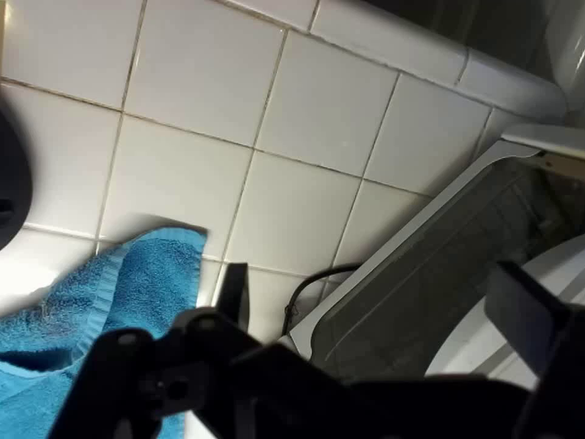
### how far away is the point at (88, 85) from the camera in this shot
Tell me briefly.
343 mm or so.

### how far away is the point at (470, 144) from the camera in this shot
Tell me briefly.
447 mm or so.

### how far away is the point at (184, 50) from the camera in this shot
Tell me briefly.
353 mm or so.

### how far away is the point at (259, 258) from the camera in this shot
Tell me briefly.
430 mm or so.

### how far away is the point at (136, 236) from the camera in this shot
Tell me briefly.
384 mm or so.

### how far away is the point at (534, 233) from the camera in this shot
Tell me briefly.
424 mm or so.

